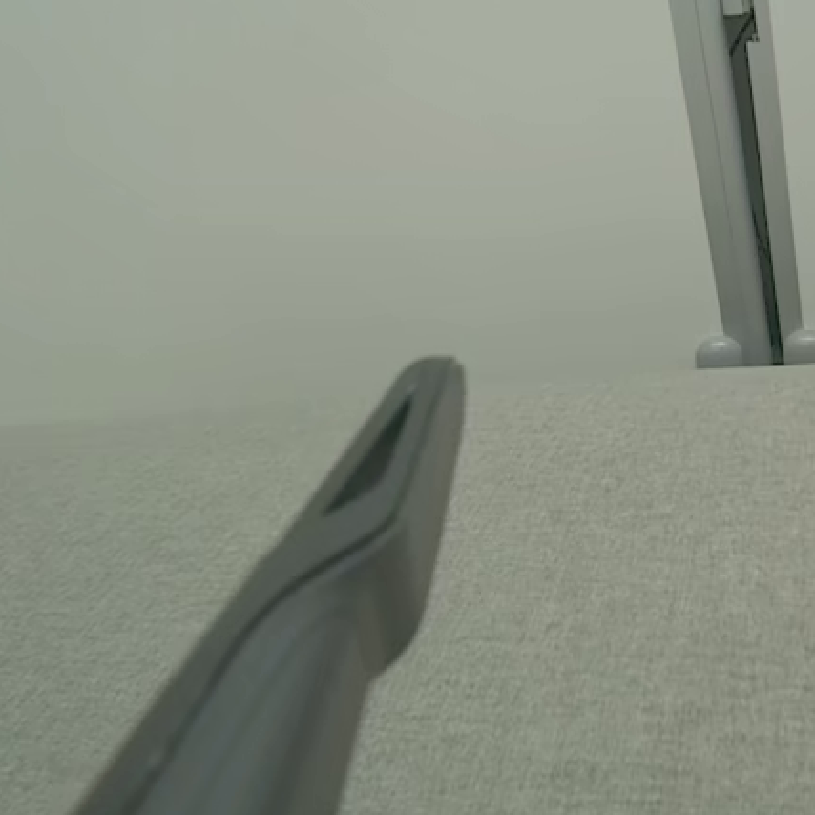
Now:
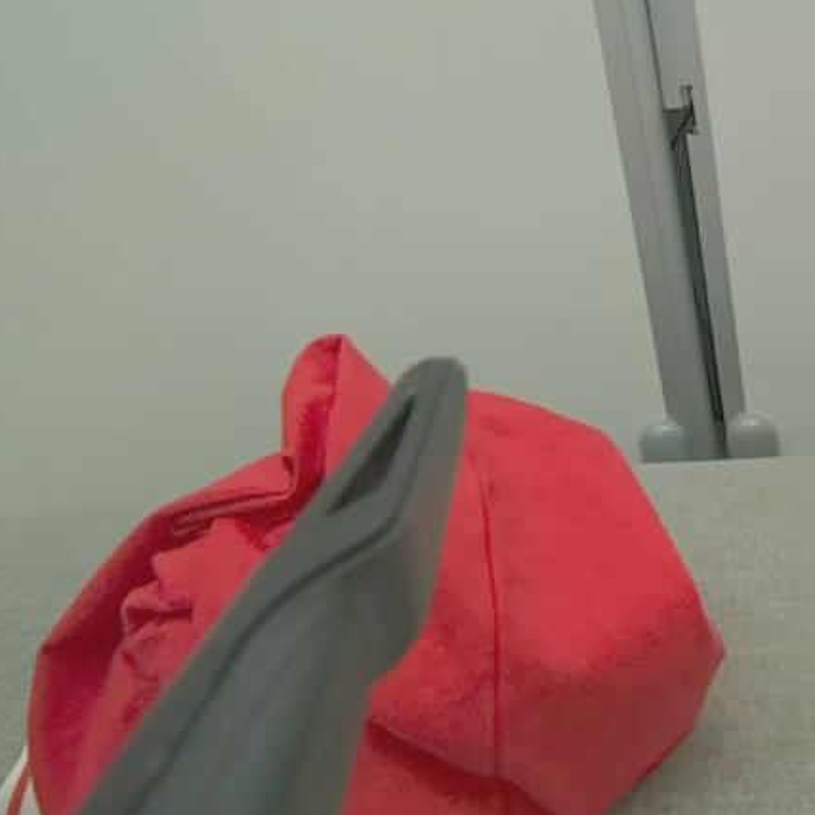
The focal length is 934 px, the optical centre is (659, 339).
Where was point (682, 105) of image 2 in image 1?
[742, 11]
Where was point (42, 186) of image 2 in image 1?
[103, 103]
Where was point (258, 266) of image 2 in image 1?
[316, 182]
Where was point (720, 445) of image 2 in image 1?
[776, 356]
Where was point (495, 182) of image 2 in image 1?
[551, 93]
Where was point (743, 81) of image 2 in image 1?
out of view
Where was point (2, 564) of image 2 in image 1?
[84, 462]
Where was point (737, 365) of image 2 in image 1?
[795, 280]
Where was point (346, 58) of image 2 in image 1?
out of view
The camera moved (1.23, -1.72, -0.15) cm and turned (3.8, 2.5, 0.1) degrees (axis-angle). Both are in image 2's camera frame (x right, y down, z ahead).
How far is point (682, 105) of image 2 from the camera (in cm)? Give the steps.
Same point in image 1: (742, 11)
Lens distortion: small
With the camera's turn undone = (742, 11) rotated by (-3.8, -2.5, -0.1) degrees = (699, 80)
Parallax in y = 80 - 105 = -25 px
Pixels from centre = 80 - 339 = -259 px
Depth = (focal length · move down - pixels from centre · move ahead) / parallax = (934 · (-1.72) - (-259) · (-0.15)) / (-25) = (-1606.48 - 38.85) / (-25) = -1645.33 / (-25) = 65.8 cm
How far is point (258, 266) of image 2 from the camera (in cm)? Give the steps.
Same point in image 1: (316, 182)
Lens distortion: small
With the camera's turn undone = (316, 182) rotated by (-3.8, -2.5, -0.1) degrees = (272, 244)
Parallax in y = 244 - 266 = -22 px
Pixels from centre = 244 - 339 = -95 px
Depth = (focal length · move down - pixels from centre · move ahead) / parallax = (934 · (-1.72) - (-95) · (-0.15)) / (-22) = (-1606.48 - 14.25) / (-22) = -1620.73 / (-22) = 73.7 cm
